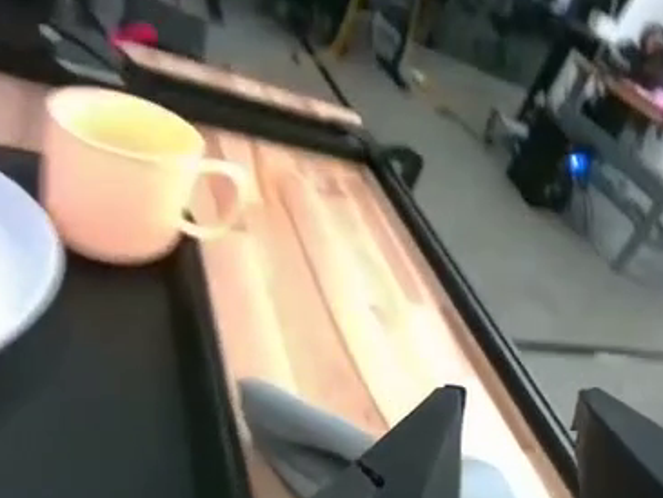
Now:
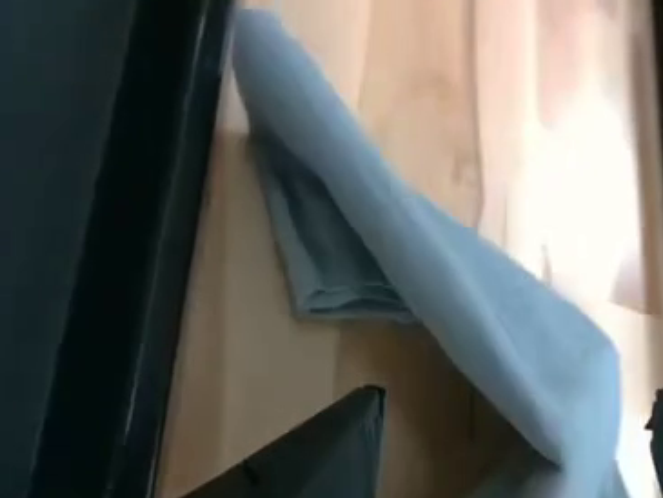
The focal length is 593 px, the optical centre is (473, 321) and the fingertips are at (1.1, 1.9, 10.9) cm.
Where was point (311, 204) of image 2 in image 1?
[301, 453]
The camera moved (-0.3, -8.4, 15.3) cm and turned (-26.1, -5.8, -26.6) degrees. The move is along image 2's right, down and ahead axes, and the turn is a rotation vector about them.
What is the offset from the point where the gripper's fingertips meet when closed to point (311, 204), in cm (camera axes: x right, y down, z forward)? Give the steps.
Match in image 1: (301, 453)
Lens distortion: small
Corrected for the turn = (301, 453) rotated by (26.1, 5.8, 26.6) degrees = (381, 109)
Shift in y = 109 - 204 = -95 px
Pixels from centre = 109 - 321 = -212 px
Depth = (focal length * move down - pixels from centre * move ahead) / shift = (593 * (-8.4) - (-212) * 15.3) / (-95) = (-4981.2 - (-3243.6)) / (-95) = -1737.6 / (-95) = 18.3 cm
Right of the camera = (x - centre x) * depth / focal length = (311 - 473) * 18.3 / 593 = -5.0 cm
Down from the camera = (y - centre y) * depth / focal length = (204 - 321) * 18.3 / 593 = -3.6 cm
From the fingertips = (right, down, depth) - fingertips = (-5.0, -3.6, 18.3) - (1.1, 1.9, 10.9) = (-6.1, -5.5, 7.4) cm
If I closed now, would that point be between the fingertips? no
